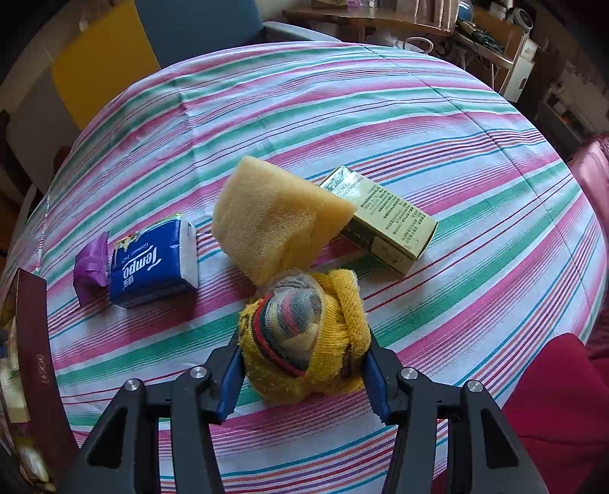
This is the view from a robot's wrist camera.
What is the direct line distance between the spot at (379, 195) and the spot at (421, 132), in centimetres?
13.6
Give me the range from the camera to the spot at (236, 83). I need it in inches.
9.8
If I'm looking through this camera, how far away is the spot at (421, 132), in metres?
0.188
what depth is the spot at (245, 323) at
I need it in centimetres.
9.6
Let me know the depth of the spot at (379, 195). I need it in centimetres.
12.7
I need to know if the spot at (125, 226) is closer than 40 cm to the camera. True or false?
true
